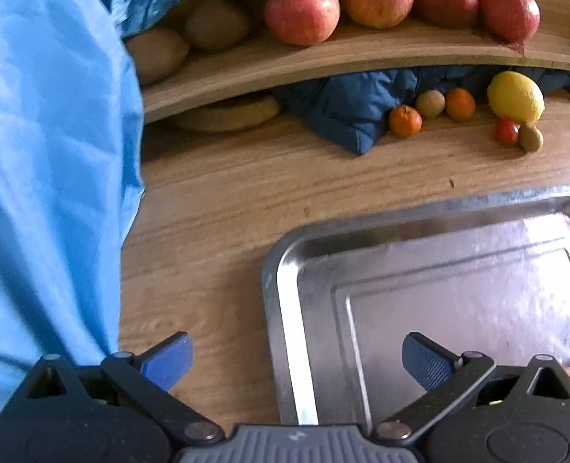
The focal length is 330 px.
### What distance is the point at column 350, row 47 from the camera at (cm)?
24.4

### camera to the point at column 119, row 199 distance pls
Measure in cm.
22.1

### 8cm — is the point at column 27, row 211 closer than that to the camera? Write 1 for yes and 0 for no.
0

### How far does the camera sit from the point at column 60, row 101 (cm)?
17.8

### How far does the point at column 240, row 367 lie from the point of view of this shot (cm)?
20.8

### Give an estimate of the distance between the point at column 281, row 61 and the point at column 350, row 47. Measure in cm.
6.0

### What's the depth of the point at column 124, row 4 in this frame (cm)?
19.9

